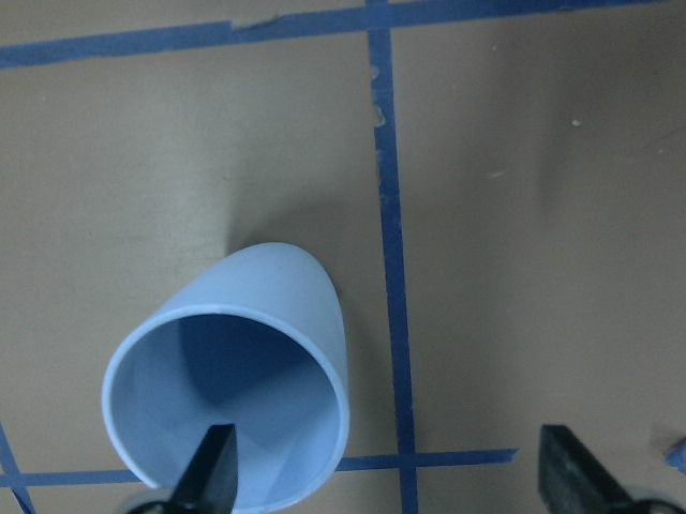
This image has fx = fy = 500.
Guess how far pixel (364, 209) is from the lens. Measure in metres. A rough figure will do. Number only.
0.25
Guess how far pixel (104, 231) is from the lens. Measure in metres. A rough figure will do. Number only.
0.25
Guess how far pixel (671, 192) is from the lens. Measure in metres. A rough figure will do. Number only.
0.24
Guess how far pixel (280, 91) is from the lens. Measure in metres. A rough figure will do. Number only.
0.23
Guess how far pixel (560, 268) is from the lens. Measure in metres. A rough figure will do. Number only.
0.25
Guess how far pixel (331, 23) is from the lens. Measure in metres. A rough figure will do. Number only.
0.22
